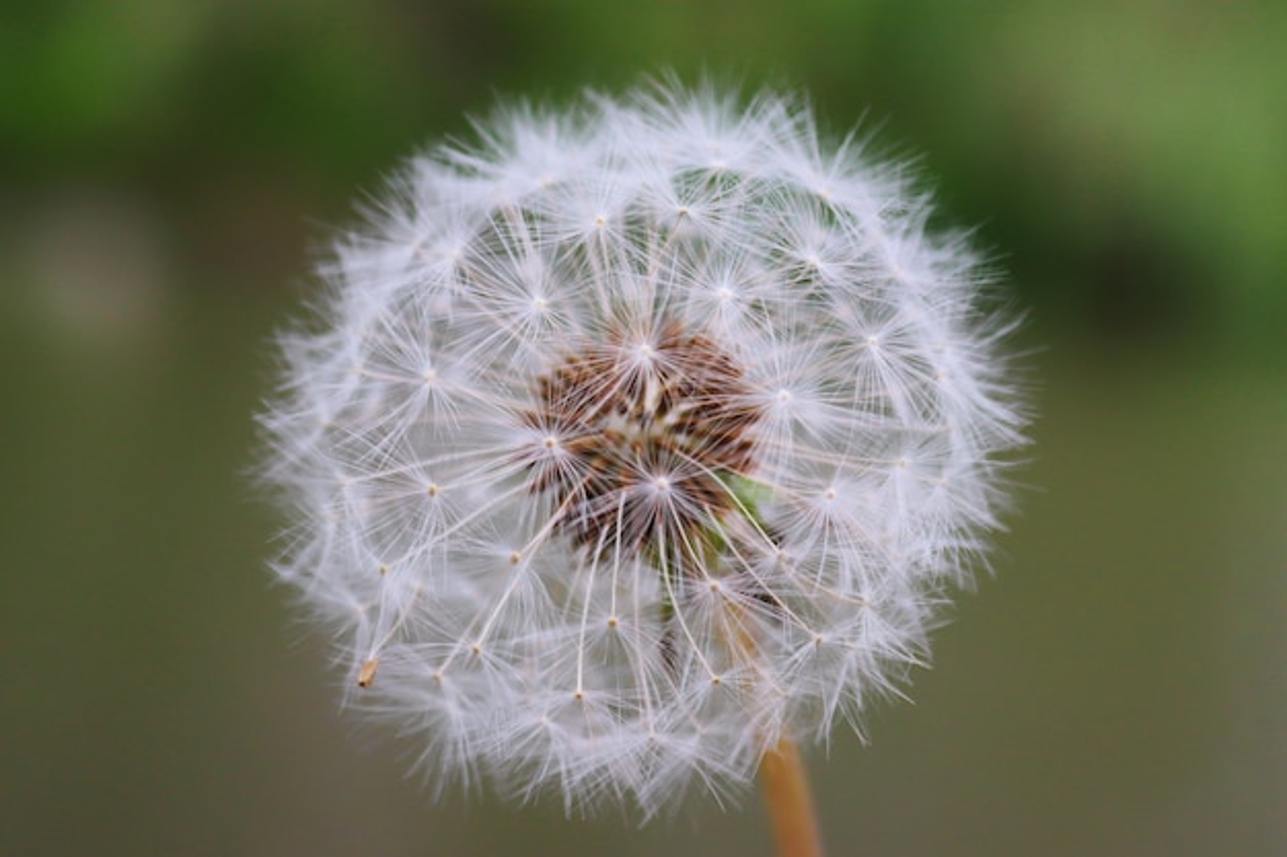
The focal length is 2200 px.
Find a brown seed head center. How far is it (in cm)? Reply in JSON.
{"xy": [642, 438], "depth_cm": 12.9}
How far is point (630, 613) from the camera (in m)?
0.130
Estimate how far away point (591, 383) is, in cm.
12.9
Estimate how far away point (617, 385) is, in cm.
12.8
